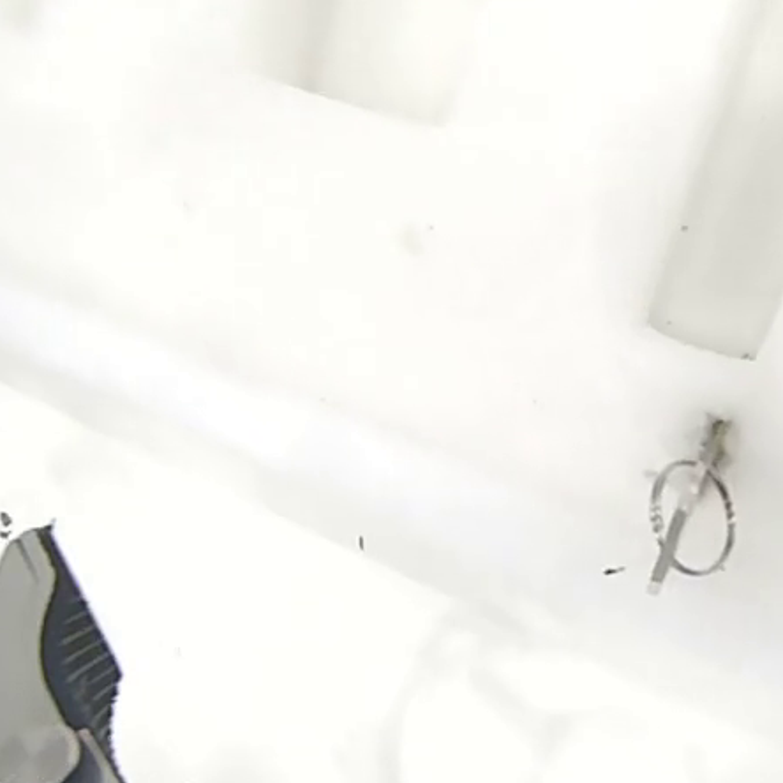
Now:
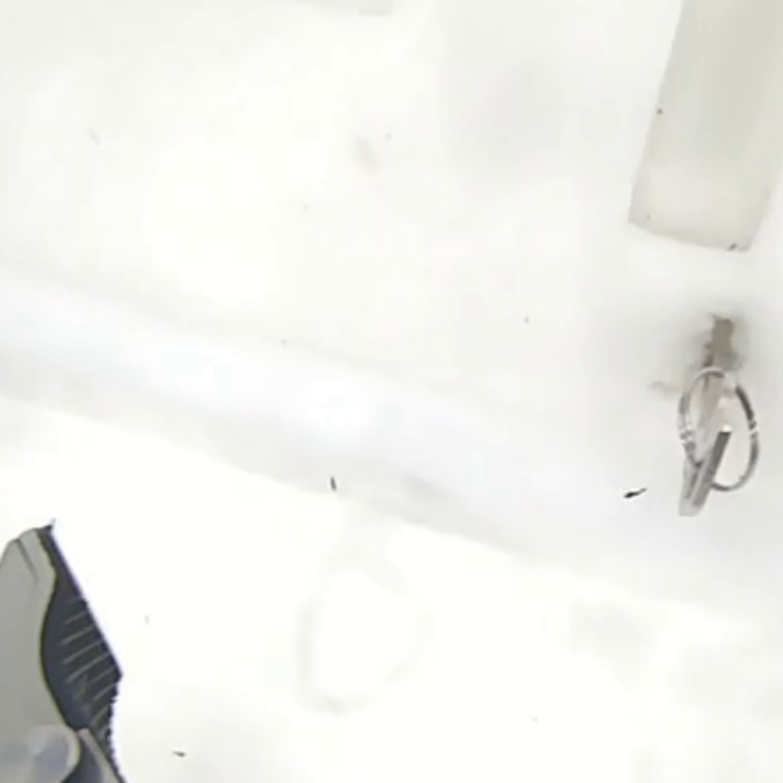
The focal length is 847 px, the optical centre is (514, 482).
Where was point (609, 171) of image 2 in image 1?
[624, 273]
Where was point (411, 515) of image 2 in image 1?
[430, 580]
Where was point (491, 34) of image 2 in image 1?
[530, 146]
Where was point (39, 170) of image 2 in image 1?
[139, 231]
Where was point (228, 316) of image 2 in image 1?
[276, 372]
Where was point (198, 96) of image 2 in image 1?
[278, 181]
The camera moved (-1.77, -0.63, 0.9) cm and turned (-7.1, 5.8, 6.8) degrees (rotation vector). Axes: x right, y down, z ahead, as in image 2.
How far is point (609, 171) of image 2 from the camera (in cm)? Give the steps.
Same point in image 1: (624, 273)
Lens distortion: small
Corrected for the turn = (624, 273) rotated by (7.1, -5.8, -6.8) degrees = (508, 153)
Parallax in x = 508 - 609 = -101 px
Pixels from centre = 508 - 514 = -6 px
Depth = (focal length · move right - pixels from centre · move ahead) / parallax = (847 · (-1.77) - (-6) · 0.9) / (-101) = (-1499.19 - (-5.4)) / (-101) = -1493.79 / (-101) = 14.8 cm
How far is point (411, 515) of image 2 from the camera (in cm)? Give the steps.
Same point in image 1: (430, 580)
Lens distortion: small
Corrected for the turn = (430, 580) rotated by (7.1, -5.8, -6.8) degrees = (349, 490)
Parallax in x = 349 - 411 = -62 px
Pixels from centre = 349 - 514 = -165 px
Depth = (focal length · move right - pixels from centre · move ahead) / parallax = (847 · (-1.77) - (-165) · 0.9) / (-62) = (-1499.19 - (-148.5)) / (-62) = -1350.69 / (-62) = 21.8 cm
